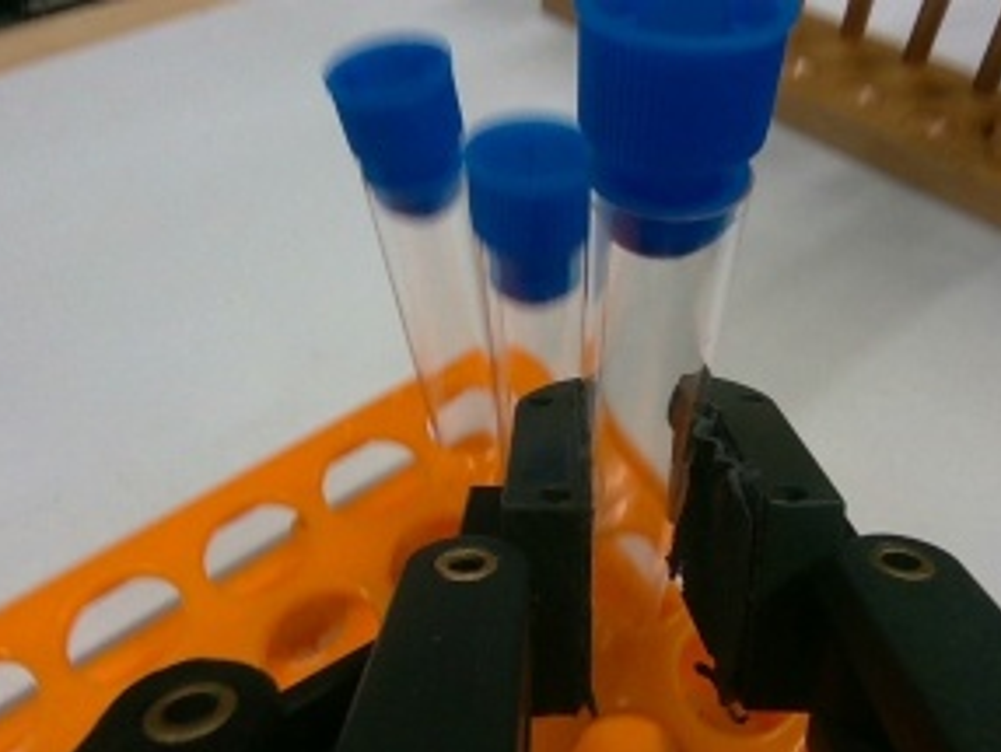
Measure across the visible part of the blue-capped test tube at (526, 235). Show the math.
True size ≈ 3.2 cm
Edge pixels: (526, 117), (526, 389)
Size in the image = 389 - 117 = 272 px
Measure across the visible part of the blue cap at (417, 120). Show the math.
True size ≈ 1.4 cm
Edge pixels: (350, 143), (456, 108)
Size in the image = sqrt((456 - 350)^2 + (143 - 108)^2) = 112 px
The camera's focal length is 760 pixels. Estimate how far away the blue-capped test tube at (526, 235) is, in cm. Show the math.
Distance = focal length * true size / size in the image = 760 * 3.2 / 272 = 8.9 cm
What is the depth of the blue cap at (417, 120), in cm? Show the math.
Distance = focal length * true size / size in the image = 760 * 1.4 / 112 = 9.5 cm
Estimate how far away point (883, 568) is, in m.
0.070
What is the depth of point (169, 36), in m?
0.354
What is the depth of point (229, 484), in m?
0.136
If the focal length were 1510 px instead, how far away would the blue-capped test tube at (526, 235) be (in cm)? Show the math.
Distance = focal length * true size / size in the image = 1510 * 3.2 / 272 = 17.8 cm
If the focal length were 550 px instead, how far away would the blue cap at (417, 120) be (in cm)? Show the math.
Distance = focal length * true size / size in the image = 550 * 1.4 / 112 = 6.9 cm
